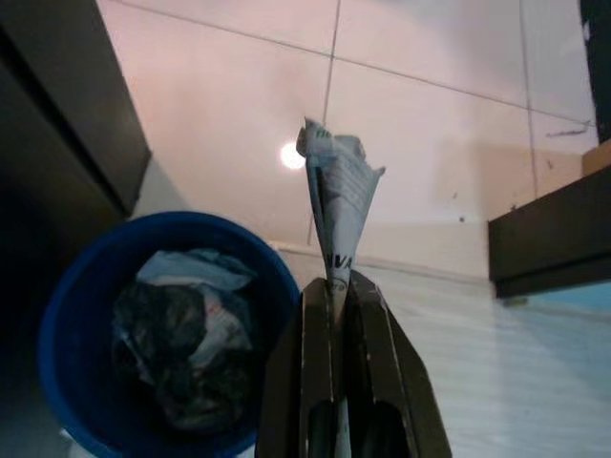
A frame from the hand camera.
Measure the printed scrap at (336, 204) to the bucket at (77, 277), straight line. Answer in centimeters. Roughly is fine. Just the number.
47
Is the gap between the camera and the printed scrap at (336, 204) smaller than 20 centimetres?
yes
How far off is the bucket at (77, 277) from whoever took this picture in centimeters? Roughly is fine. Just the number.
46
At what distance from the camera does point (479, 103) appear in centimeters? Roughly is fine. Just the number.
109
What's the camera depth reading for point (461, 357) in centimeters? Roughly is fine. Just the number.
83
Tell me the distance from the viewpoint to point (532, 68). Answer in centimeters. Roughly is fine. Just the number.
121
